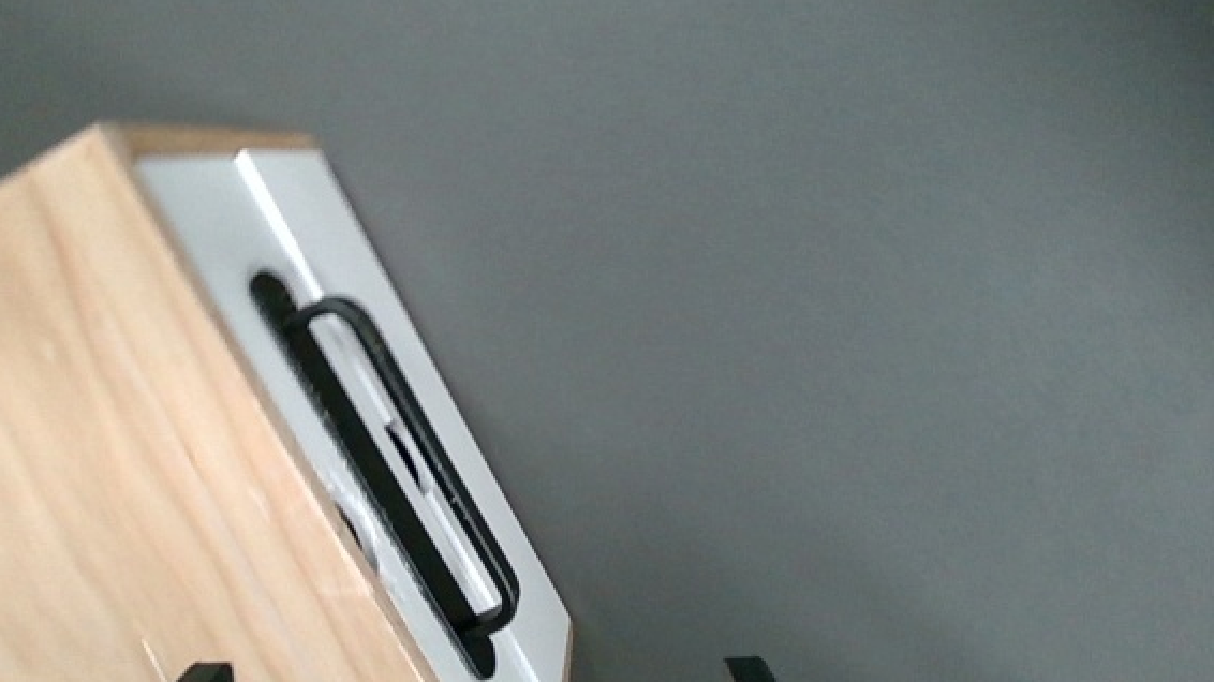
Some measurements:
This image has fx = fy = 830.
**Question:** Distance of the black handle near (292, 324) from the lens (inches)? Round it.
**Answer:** The black handle near (292, 324) sits about 13 in away.

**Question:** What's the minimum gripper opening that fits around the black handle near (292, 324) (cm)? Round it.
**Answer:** Close to 4 cm.

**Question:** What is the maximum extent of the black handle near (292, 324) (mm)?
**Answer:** About 165 mm, I think.

